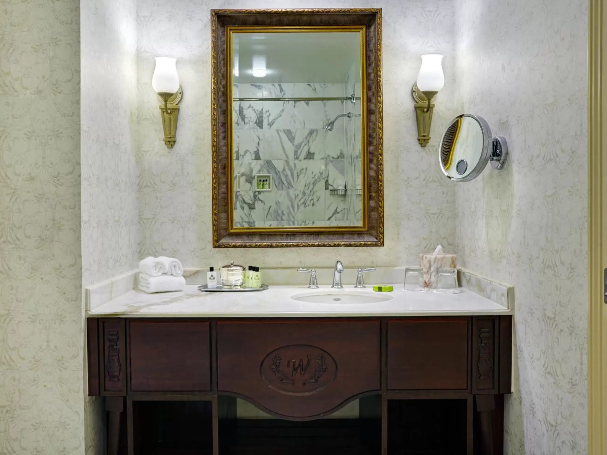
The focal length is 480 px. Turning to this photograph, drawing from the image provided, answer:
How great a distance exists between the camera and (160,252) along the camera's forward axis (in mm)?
2283

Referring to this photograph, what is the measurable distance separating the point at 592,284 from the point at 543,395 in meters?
0.46

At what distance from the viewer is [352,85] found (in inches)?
88.4

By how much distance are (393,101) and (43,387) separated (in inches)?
73.5

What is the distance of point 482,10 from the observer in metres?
1.91

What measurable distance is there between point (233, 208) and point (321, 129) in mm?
559

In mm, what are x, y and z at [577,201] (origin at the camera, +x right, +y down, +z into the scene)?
(735, -69, 1269)

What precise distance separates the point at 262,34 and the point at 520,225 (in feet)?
4.75

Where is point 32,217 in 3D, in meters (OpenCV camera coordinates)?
(-0.95, -0.03, 1.71)

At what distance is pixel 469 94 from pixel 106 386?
1870mm

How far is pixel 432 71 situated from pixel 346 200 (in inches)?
27.5

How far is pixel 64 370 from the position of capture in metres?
1.71

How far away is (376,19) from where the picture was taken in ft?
7.32

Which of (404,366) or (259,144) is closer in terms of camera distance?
(404,366)

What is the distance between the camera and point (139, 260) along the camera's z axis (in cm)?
227

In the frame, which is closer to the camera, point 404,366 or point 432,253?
point 404,366

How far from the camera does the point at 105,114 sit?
1910mm

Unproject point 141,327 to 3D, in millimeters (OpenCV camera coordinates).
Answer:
(-577, 357, 1723)

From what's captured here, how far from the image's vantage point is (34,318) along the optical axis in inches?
67.5

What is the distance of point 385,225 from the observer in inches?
89.5
